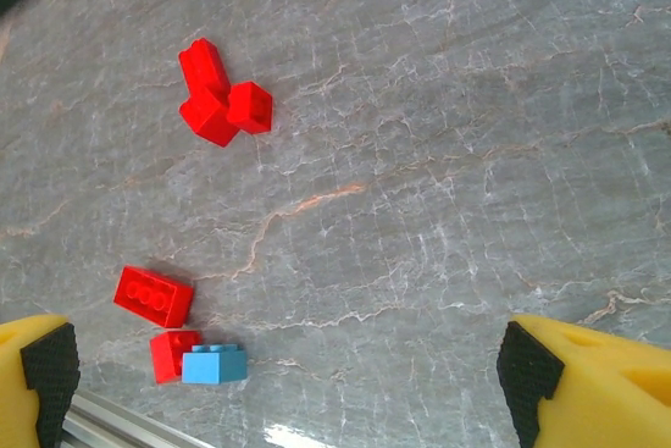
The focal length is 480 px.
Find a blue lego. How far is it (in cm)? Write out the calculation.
Location: (216, 363)
Edge pixels: (182, 364), (247, 364)
Span in pixels = 247 - 182 = 65 px
Actual span ≈ 4.4 cm
Distance = focal length · actual span / span in pixels = 480 · 4.4 / 65 = 32.5 cm
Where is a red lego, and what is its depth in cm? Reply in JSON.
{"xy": [149, 294], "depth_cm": 37.6}
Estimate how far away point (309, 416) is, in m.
0.30
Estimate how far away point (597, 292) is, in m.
0.25
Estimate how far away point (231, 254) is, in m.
0.37
